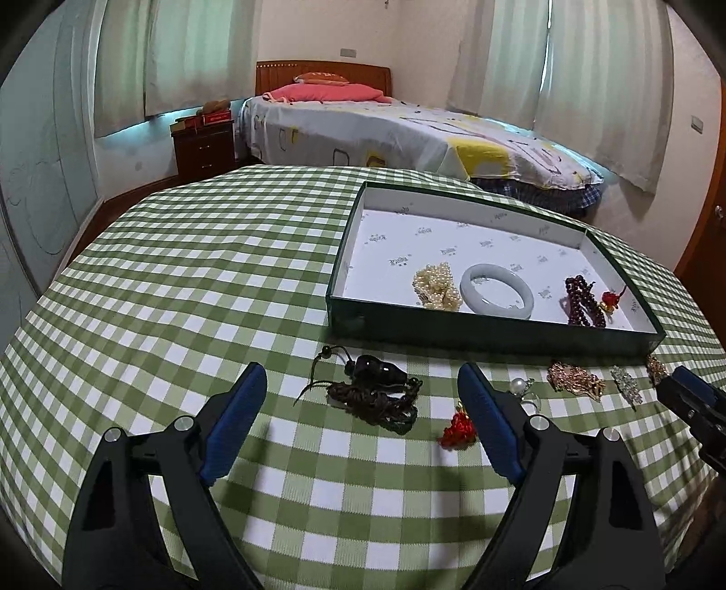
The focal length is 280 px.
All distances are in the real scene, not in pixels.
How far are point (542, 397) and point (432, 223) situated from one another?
0.227m

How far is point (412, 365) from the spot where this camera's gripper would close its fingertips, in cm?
5.0

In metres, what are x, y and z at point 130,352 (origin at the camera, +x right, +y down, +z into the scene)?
(-0.170, 0.044, 0.148)

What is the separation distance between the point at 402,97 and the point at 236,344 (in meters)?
2.893

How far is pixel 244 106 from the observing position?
1.663 m

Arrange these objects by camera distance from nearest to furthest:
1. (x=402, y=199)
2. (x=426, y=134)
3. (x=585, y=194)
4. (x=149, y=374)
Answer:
1. (x=149, y=374)
2. (x=402, y=199)
3. (x=426, y=134)
4. (x=585, y=194)

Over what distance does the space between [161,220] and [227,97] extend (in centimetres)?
207.0

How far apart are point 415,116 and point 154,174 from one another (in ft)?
6.854

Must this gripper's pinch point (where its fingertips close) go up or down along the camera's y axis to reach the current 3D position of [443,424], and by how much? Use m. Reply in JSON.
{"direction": "down", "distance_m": 0.038}

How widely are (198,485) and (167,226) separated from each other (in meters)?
0.349

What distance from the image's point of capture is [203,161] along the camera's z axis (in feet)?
5.242

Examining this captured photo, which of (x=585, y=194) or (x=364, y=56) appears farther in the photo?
(x=364, y=56)

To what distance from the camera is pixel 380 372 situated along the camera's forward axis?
0.492 ft

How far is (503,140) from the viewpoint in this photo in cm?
82.9

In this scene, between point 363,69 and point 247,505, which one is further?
point 363,69

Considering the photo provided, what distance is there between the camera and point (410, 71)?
6.619 ft

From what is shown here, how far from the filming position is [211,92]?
1.492 metres

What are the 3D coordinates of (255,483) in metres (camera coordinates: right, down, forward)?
(-0.053, 0.092, 0.106)

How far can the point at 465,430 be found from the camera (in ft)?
0.403

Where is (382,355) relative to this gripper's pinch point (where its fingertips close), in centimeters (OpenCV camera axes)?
(1.2, 0.4, 4.3)

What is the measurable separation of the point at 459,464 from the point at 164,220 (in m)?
0.413

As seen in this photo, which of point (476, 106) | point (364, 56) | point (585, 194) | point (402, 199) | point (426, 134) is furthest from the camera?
point (364, 56)

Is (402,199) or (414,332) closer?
(414,332)

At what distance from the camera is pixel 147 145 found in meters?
1.478

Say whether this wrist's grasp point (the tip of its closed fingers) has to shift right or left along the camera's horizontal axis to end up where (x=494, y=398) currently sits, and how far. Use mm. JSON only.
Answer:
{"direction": "right", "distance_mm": 46}

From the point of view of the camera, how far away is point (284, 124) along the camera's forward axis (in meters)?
1.104

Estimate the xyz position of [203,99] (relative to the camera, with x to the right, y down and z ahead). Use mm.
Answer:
(-1228, -1485, 1491)
